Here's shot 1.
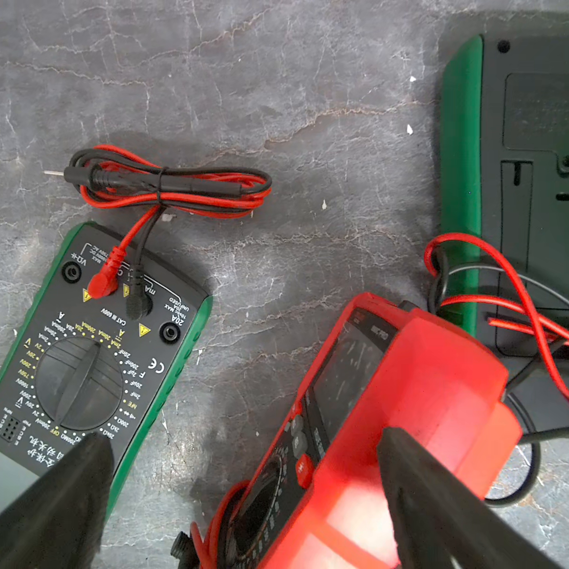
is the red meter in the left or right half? right
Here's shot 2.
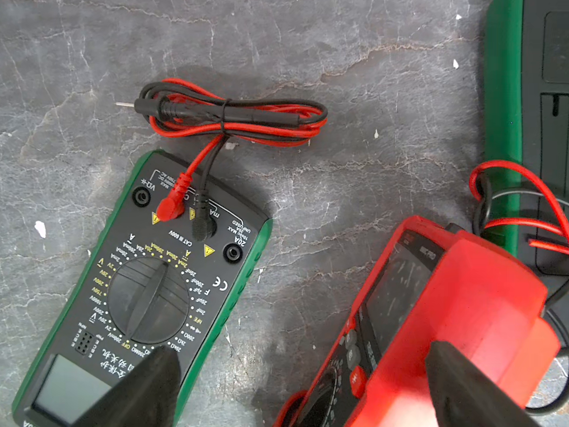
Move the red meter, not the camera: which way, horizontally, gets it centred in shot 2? left
